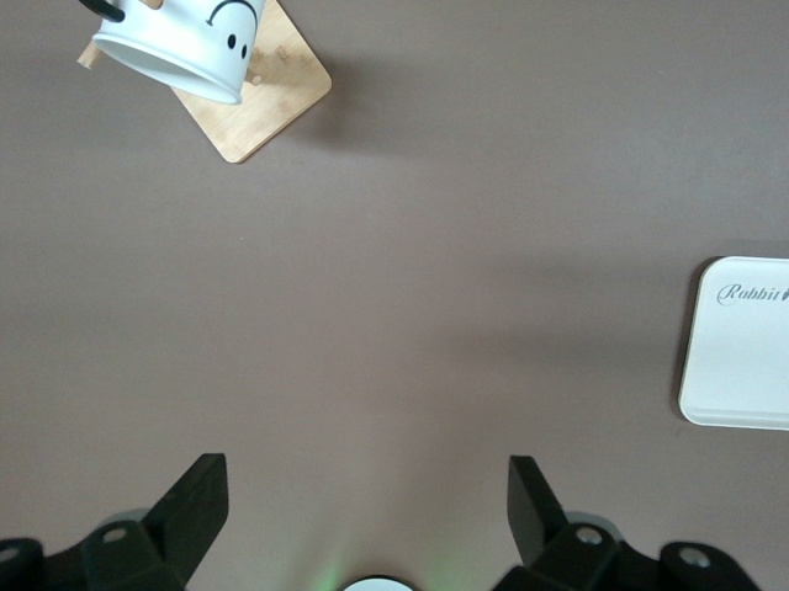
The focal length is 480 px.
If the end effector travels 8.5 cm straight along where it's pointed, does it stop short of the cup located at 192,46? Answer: Yep
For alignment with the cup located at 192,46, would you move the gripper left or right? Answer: Left
